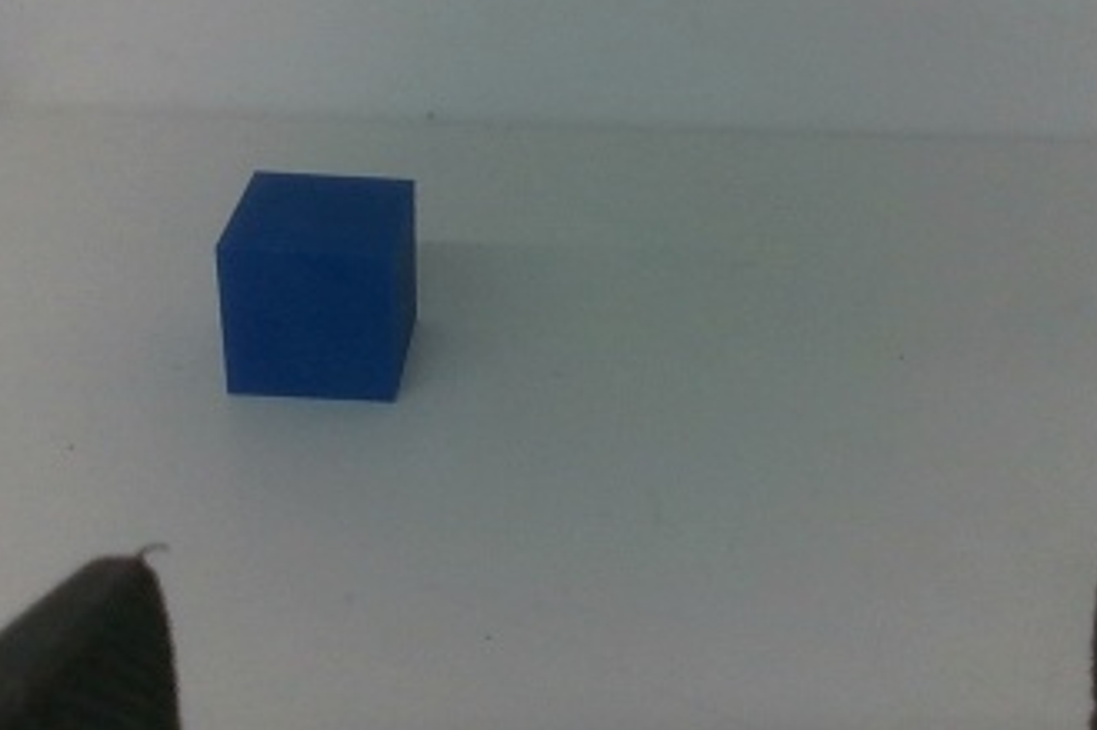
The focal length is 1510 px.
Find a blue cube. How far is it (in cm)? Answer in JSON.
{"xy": [311, 255], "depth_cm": 43.0}
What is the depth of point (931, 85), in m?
0.637
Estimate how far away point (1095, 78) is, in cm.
63.8
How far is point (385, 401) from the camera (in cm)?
45.5
